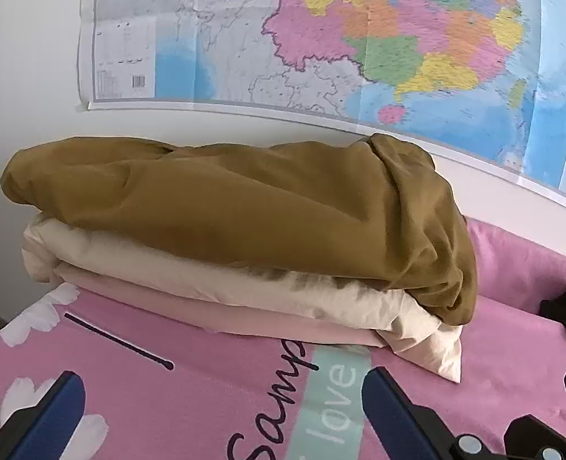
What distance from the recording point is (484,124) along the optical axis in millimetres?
426

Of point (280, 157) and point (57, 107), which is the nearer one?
point (280, 157)

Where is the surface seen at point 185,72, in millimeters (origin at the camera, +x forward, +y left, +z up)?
(508, 147, 263)

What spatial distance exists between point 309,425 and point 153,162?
0.824 feet

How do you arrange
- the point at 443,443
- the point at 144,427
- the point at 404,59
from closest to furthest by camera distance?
the point at 443,443
the point at 144,427
the point at 404,59

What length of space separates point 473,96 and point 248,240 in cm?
40.7

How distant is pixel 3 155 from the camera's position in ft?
2.167

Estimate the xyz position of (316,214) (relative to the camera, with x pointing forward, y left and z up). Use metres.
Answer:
(0.245, -0.024, 0.011)

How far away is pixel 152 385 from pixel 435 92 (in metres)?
0.494

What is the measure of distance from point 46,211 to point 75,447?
231 millimetres

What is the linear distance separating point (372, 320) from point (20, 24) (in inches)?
35.18

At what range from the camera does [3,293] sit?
2.877 feet

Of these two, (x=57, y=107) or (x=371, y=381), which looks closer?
(x=371, y=381)

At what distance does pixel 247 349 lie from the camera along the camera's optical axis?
0.279 meters

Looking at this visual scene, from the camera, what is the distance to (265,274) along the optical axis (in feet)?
0.857

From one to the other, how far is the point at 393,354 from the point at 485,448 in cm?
24.6

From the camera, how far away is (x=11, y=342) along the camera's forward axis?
0.224 meters

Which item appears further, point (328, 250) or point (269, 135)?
point (269, 135)

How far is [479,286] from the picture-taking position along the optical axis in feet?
1.526

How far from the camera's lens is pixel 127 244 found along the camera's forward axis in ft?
0.923

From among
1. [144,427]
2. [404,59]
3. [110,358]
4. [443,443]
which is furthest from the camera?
[404,59]

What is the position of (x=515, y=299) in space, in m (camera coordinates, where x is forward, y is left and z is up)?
(0.456, -0.381, -0.092)

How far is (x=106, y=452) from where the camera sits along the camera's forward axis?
6.65 inches
